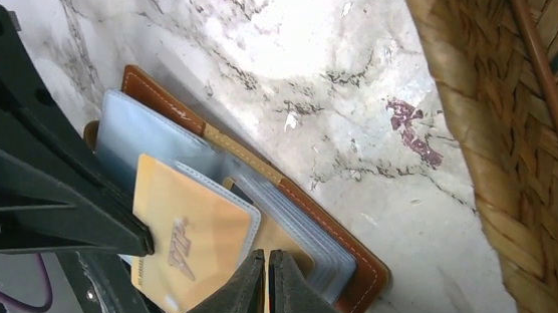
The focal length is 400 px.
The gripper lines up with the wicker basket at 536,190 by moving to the right.
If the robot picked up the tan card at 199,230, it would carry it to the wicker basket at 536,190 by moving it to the right in the frame.
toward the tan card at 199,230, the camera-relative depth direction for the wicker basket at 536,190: farther
